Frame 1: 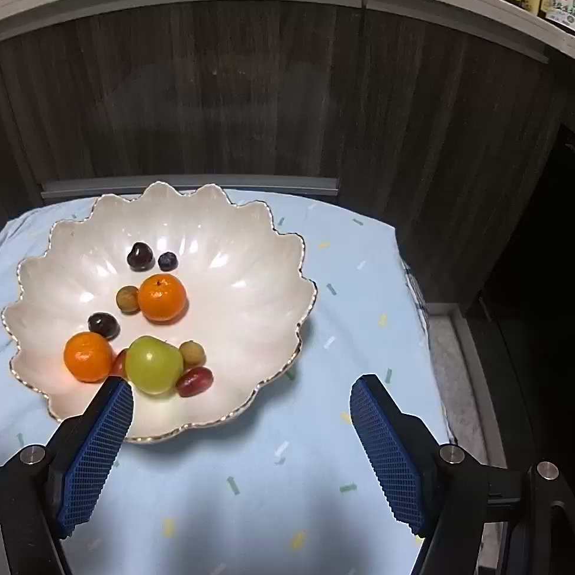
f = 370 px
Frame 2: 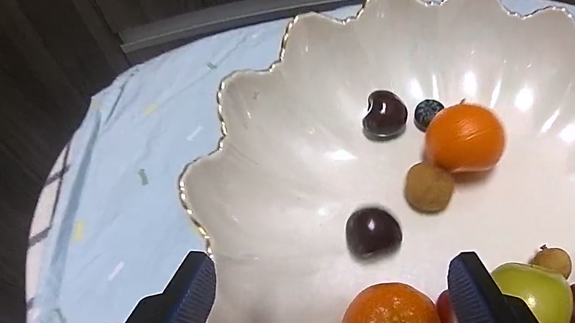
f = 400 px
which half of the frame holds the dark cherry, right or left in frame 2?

right

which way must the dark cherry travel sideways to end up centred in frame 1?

right

